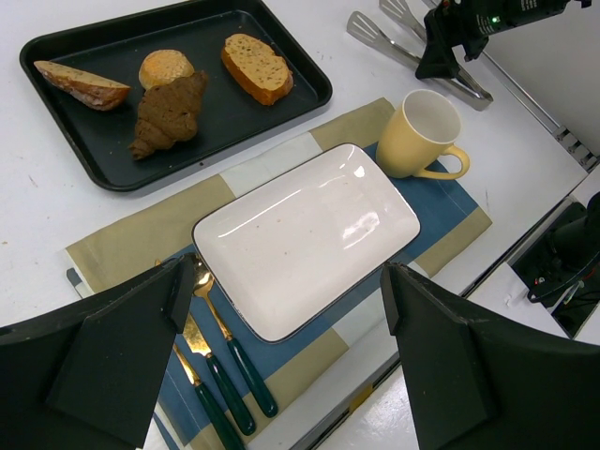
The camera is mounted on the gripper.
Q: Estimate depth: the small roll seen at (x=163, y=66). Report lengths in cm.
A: 44.7 cm
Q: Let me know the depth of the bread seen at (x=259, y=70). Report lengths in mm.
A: 503 mm
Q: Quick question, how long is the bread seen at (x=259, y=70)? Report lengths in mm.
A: 114 mm
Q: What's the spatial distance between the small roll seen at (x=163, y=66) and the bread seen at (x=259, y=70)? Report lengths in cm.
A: 12.6 cm
